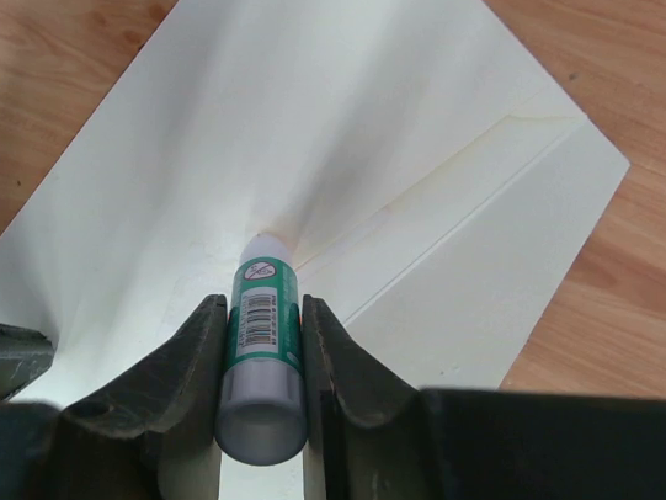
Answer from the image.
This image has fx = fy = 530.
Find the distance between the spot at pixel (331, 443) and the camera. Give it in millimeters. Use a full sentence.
Seen from the camera, the spot at pixel (331, 443) lies at a depth of 70mm.
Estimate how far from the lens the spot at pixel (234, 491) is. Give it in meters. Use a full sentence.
The camera is separated from the spot at pixel (234, 491) by 0.211m.
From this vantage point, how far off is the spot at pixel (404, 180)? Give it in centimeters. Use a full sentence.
Relative to the camera, the spot at pixel (404, 180) sits at a depth of 17.1cm.
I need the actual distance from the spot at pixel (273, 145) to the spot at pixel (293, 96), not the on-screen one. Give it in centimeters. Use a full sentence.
As the crow flies, the spot at pixel (273, 145) to the spot at pixel (293, 96) is 1.6cm.
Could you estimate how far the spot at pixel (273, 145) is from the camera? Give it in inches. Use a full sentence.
Measured from the camera, the spot at pixel (273, 145) is 6.6in away.
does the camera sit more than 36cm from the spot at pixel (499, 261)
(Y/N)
N
